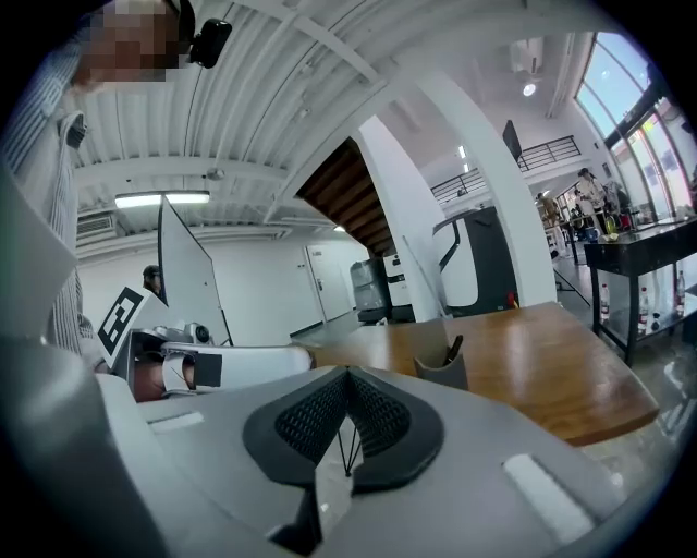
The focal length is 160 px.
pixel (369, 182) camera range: 6.8 feet
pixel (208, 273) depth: 4.1 feet
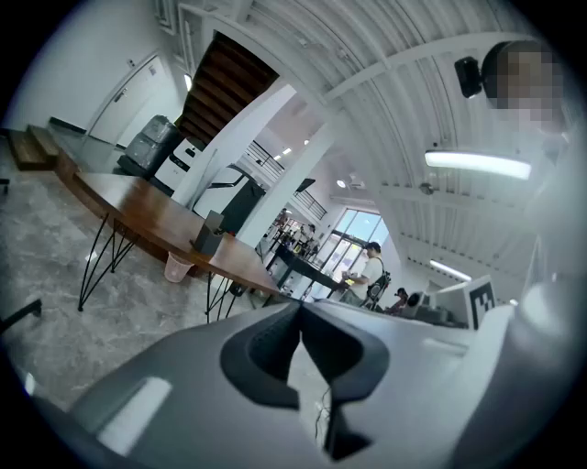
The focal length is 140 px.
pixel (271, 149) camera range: 15.6 feet
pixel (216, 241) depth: 1.7 feet
